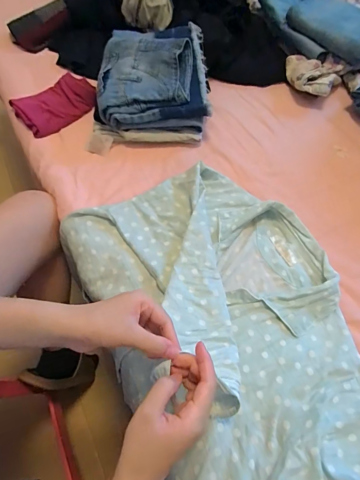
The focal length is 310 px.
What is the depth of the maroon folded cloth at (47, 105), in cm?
65.0
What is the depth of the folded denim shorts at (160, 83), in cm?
62.8
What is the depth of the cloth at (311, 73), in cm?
73.6
